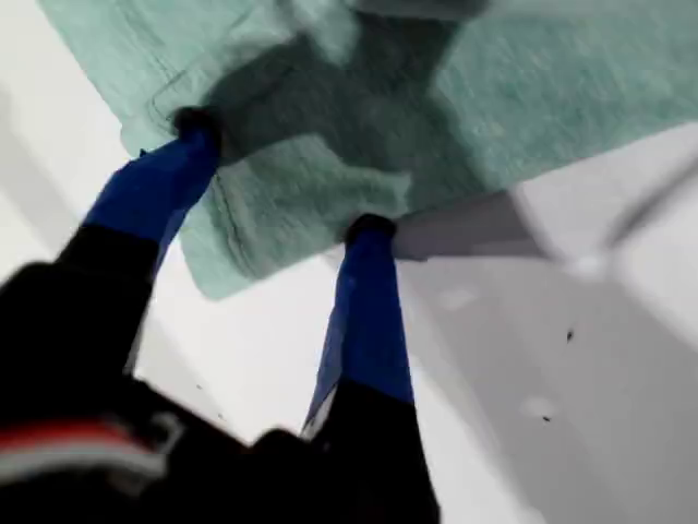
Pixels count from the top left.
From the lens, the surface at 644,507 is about 15.4 centimetres away.
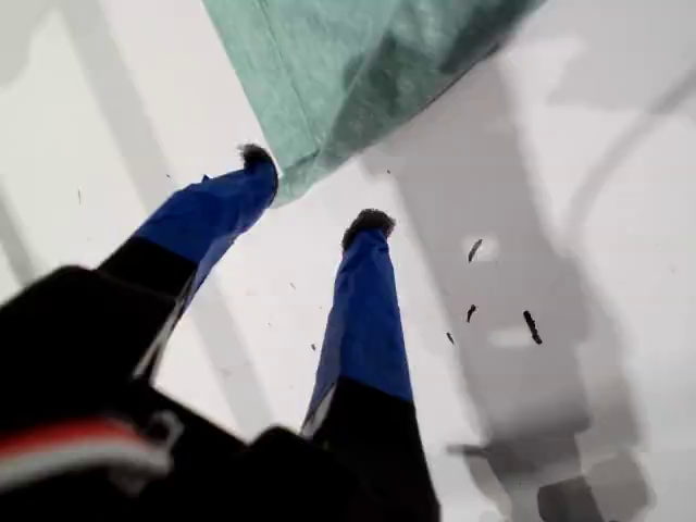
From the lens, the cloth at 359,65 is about 21.5 centimetres away.
